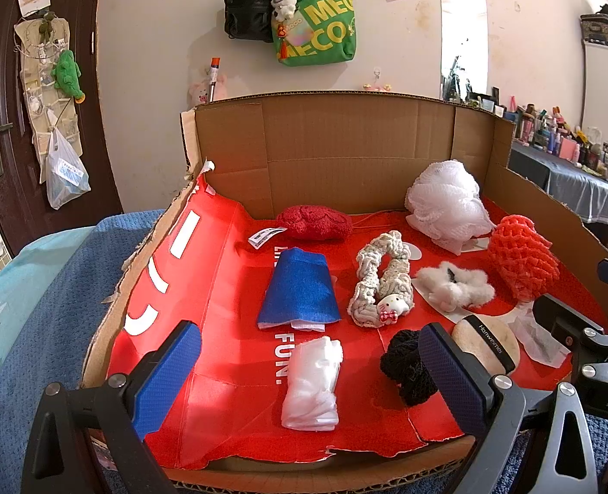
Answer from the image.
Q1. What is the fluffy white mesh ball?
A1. It looks like a white bath pouf.

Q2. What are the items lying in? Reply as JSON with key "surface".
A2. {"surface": "open cardboard box with a red lining"}

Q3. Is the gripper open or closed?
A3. The gripper is open.

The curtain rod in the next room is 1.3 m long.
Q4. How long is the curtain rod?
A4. The curtain rod is 1.3 m long.

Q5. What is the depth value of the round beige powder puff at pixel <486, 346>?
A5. 13.3 cm

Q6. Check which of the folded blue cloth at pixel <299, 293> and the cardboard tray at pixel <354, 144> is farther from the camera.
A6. The cardboard tray

